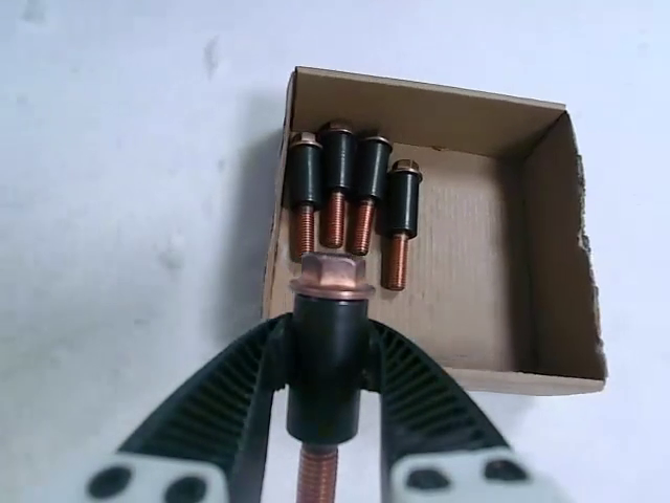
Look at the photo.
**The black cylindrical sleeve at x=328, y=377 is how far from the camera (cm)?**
I'd say 11.8 centimeters.

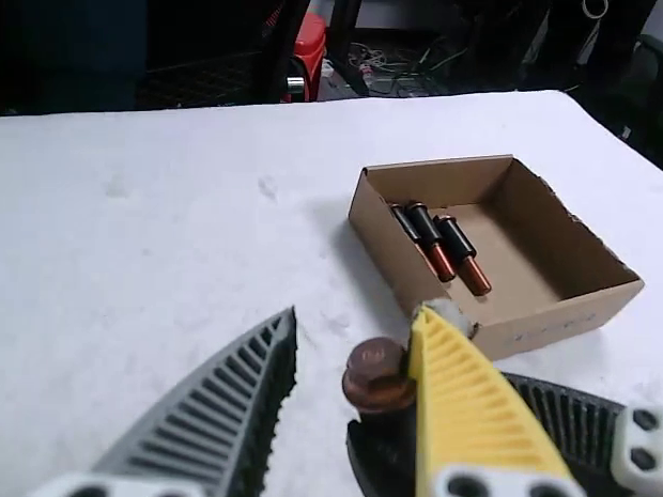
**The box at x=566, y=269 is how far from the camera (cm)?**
I'd say 38.2 centimeters.

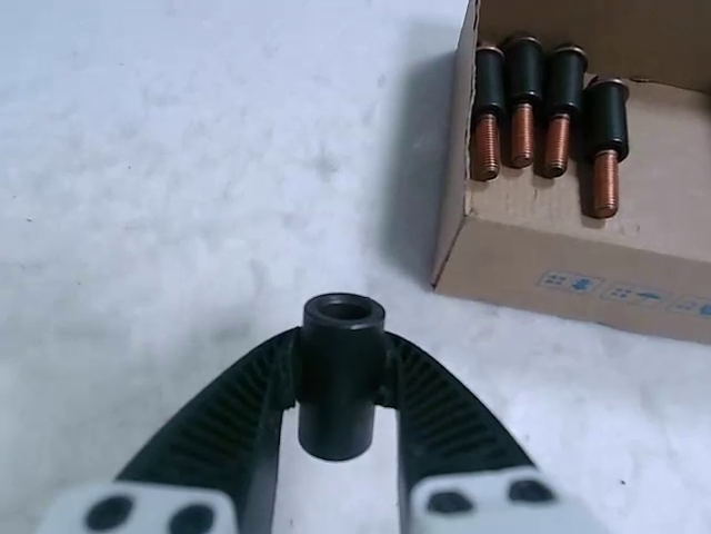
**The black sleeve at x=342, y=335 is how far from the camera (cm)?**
I'd say 11.3 centimeters.

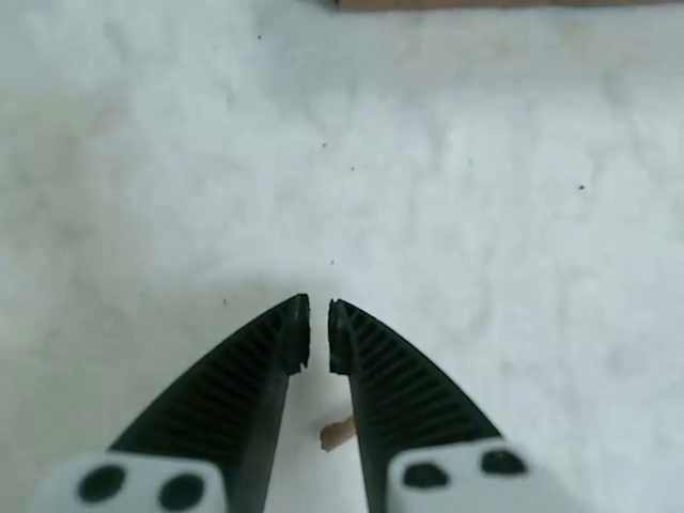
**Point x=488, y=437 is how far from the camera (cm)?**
I'd say 8.9 centimeters.

